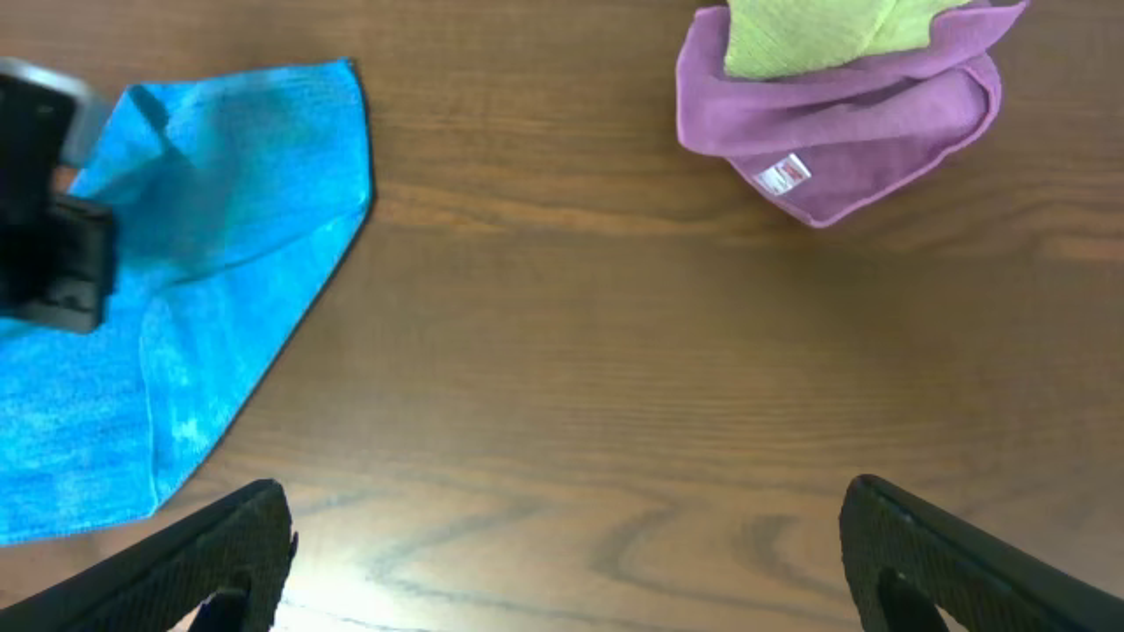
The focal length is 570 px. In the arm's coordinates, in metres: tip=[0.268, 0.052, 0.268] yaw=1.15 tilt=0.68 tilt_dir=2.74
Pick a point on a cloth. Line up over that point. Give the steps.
Cloth: pixel (229, 172)
Where the gripper would land: (562, 476)
Error right in the picture ≈ -0.241 m
Error up in the picture ≈ 0.206 m
Picture right, in the arm's axes = (cos(yaw), sin(yaw)) = (cos(1.15), sin(1.15)) = (0.408, 0.913)
Picture up, in the arm's axes = (-sin(yaw), cos(yaw)) = (-0.913, 0.408)
Move = error right * picture right + error up * picture up = -0.241 * (0.408, 0.913) + 0.206 * (-0.913, 0.408) = (-0.286, -0.136) m
Target = tip + move = (0.268, 0.052) + (-0.286, -0.136) = (-0.018, -0.084) m
Distance to move = sqrt((-0.286)^2 + (-0.136)^2) = 0.317 m
Lined up already (within 0.02 m)? 0.317 >= 0.02, so no
